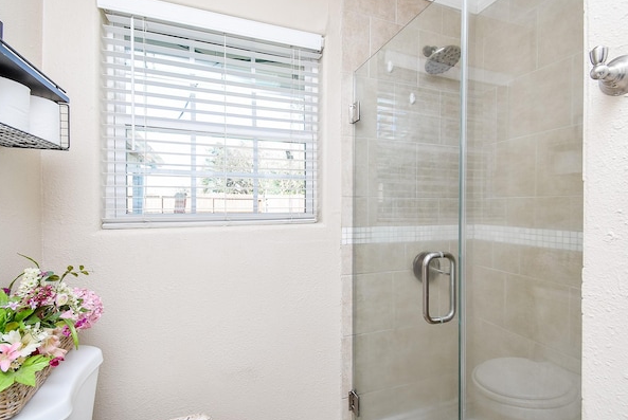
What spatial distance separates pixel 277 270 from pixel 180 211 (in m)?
0.49

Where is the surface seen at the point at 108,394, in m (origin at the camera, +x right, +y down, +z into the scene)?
(-0.79, 0.71, 1.24)

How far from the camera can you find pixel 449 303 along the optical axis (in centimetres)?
110

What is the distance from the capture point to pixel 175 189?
4.52ft

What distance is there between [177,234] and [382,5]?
4.83 feet

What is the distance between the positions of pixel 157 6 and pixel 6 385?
1315 mm

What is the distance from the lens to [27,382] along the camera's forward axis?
696 millimetres

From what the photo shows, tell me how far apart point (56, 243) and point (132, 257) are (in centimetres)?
25

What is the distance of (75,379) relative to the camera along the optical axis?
0.93 meters

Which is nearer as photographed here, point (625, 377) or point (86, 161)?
point (625, 377)

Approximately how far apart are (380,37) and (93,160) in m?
1.40

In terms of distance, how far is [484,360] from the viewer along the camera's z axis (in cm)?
105

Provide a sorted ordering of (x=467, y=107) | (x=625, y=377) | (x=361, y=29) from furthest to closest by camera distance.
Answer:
(x=361, y=29)
(x=467, y=107)
(x=625, y=377)

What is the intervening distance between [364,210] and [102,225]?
110 centimetres

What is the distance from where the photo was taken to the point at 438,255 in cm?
114

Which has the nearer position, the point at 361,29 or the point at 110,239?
the point at 110,239

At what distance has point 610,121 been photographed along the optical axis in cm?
47

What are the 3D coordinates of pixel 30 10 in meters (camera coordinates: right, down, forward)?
(-0.95, -0.67, 1.10)

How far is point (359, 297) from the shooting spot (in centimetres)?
157

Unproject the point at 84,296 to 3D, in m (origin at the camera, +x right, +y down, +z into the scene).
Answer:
(-0.71, 0.27, 1.01)

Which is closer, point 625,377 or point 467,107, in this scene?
point 625,377

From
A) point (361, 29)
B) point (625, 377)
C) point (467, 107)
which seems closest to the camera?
point (625, 377)

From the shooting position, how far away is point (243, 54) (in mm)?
1452
